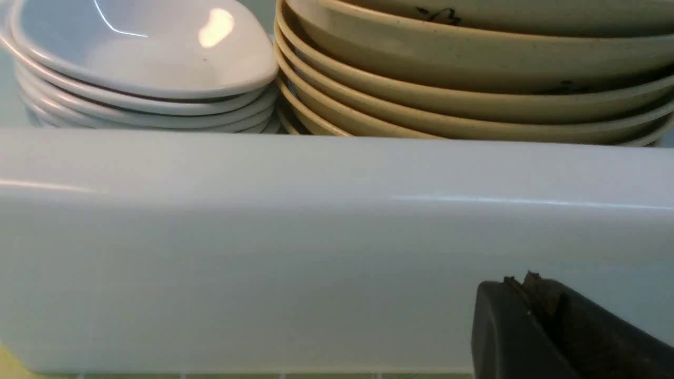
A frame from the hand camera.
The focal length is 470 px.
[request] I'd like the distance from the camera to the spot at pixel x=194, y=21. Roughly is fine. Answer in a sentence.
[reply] I'd say 0.30 metres.
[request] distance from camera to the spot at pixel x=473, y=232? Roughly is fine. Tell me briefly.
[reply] About 0.14 metres.
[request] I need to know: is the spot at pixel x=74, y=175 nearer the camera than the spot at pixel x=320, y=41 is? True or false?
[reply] True
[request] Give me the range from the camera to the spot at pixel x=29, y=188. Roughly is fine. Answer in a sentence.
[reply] The depth is 0.13 metres.
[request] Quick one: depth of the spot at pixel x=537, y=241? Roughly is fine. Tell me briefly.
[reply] Depth: 0.14 metres.
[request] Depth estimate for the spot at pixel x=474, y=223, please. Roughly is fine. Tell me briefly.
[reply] About 0.14 metres from the camera.
